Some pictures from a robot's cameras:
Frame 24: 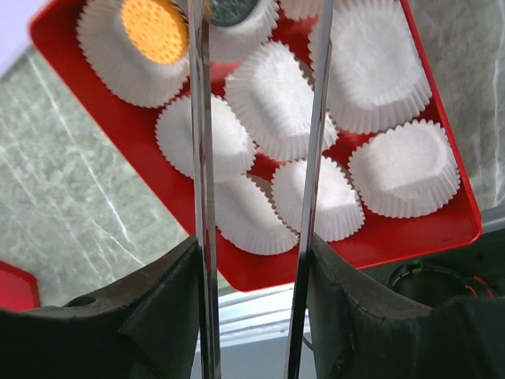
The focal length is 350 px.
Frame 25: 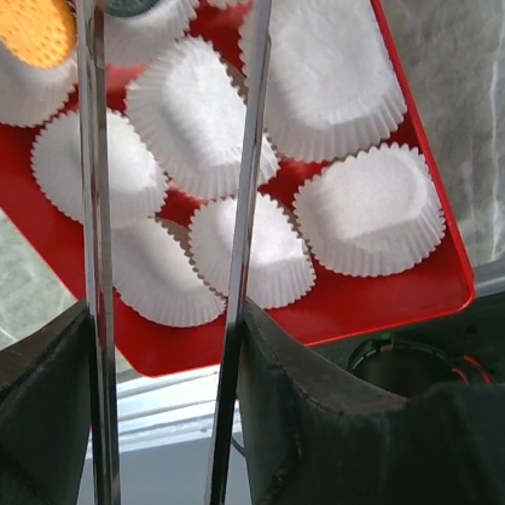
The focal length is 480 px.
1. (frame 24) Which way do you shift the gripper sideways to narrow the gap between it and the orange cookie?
left
